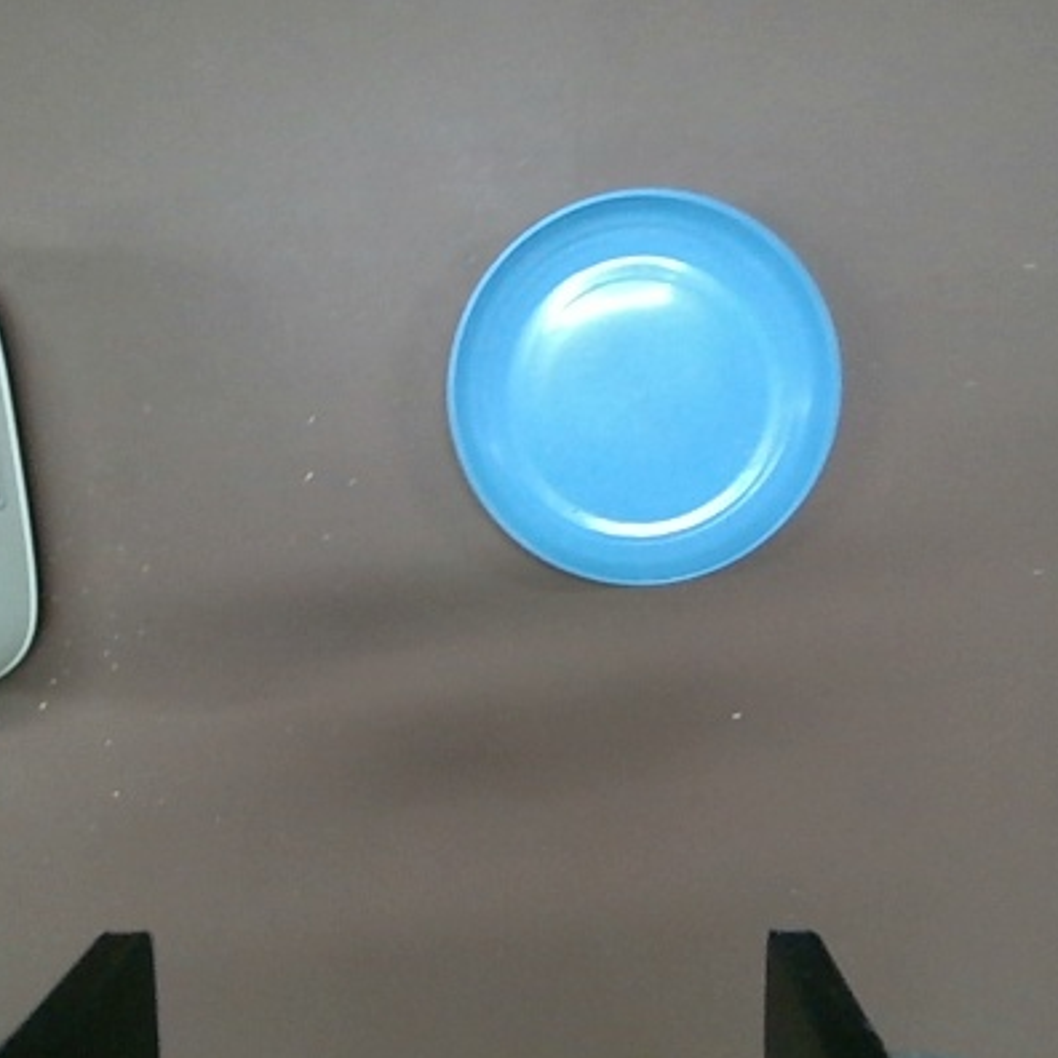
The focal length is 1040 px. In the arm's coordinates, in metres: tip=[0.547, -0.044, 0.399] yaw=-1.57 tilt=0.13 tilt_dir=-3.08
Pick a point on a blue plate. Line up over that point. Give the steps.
Blue plate: at (642, 364)
Where the gripper would land: (504, 521)
Offset right in the picture ≈ 0.073 m
Offset up in the picture ≈ 0.079 m
Picture right, in the arm's axes = (cos(yaw), sin(yaw)) = (cos(-1.57), sin(-1.57)) = (0.001, -1.000)
Picture up, in the arm's axes = (-sin(yaw), cos(yaw)) = (1.000, 0.001)
Move = offset right · picture right + offset up · picture up = 0.073 · (0.001, -1.000) + 0.079 · (1.000, 0.001) = (0.079, -0.073) m
Goal = tip + move = (0.547, -0.044) + (0.079, -0.073) = (0.626, -0.117) m
Length of the move = √(0.079² + (-0.073)²) = 0.108 m
Lined up already (within 0.02 m)? 0.108 ≥ 0.02, so no
